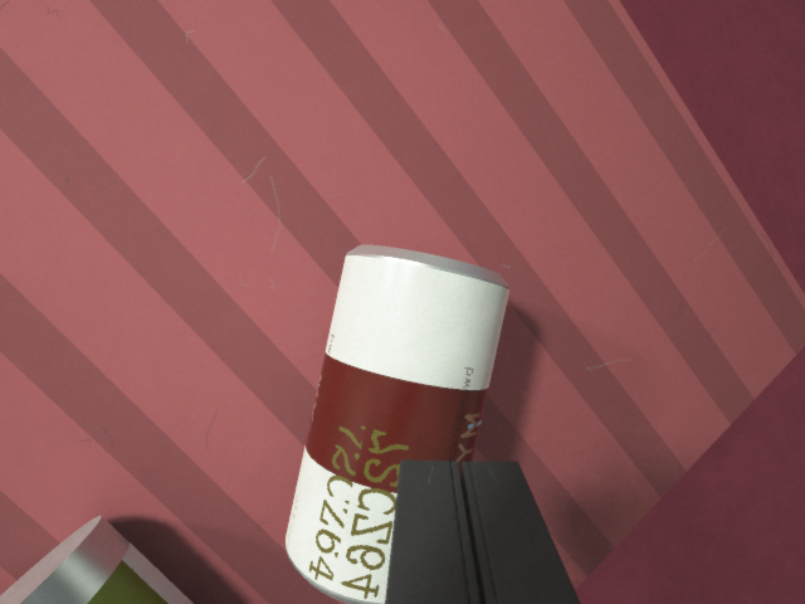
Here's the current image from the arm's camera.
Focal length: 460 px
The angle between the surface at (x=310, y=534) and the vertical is 36°.
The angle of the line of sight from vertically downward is 13°.
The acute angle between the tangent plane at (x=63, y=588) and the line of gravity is 37°.
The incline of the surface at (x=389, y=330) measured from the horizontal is 29°.
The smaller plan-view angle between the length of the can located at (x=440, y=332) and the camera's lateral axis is 78°.
